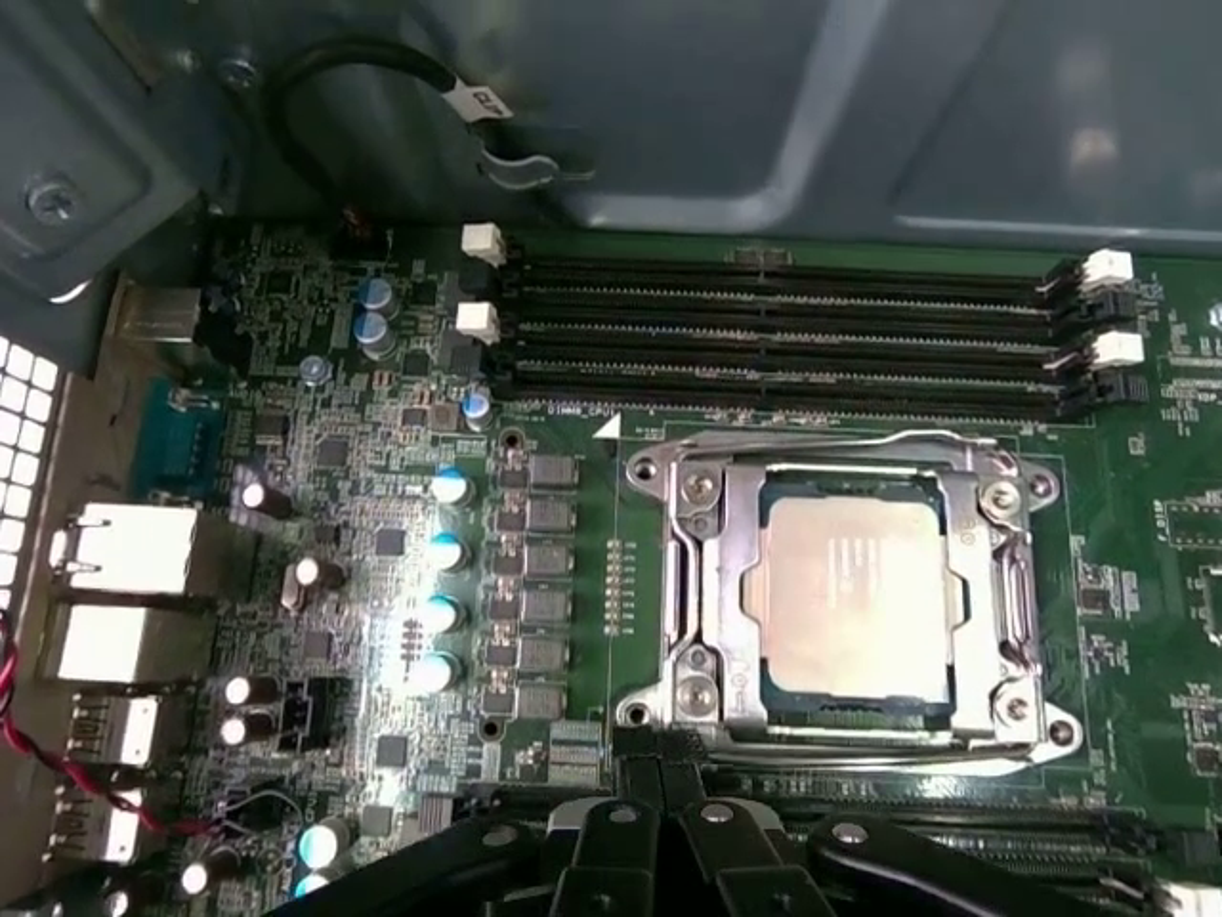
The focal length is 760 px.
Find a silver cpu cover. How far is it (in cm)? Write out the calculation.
Pixel: (850, 574)
Opposite edges: (847, 769), (860, 439)
Size in the image = √((860 − 847)² + (769 − 439)²) = 330 px
Physical size ≈ 7.5 cm
Distance from the camera = focal length × physical size ÷ size in the image = 760 × 7.5 ÷ 330 = 17.3 cm
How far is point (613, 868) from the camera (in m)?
0.094
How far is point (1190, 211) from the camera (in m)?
0.179
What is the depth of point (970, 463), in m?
0.176
